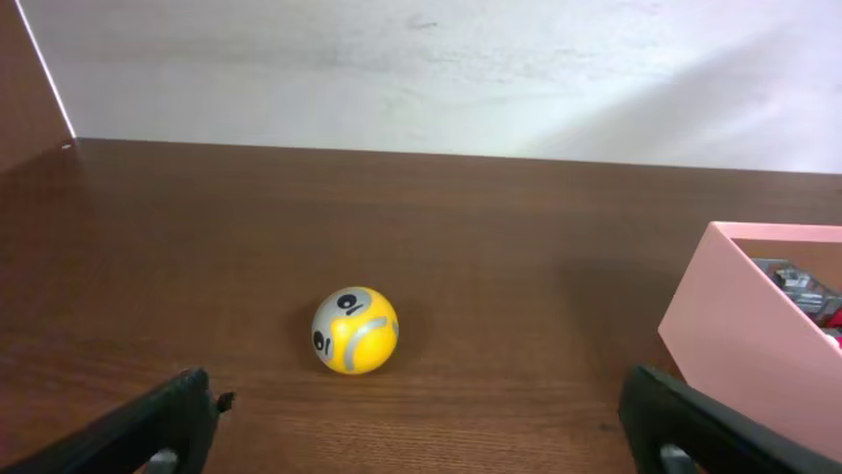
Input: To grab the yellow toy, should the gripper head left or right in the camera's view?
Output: Left.
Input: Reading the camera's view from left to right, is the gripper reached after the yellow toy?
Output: Yes.
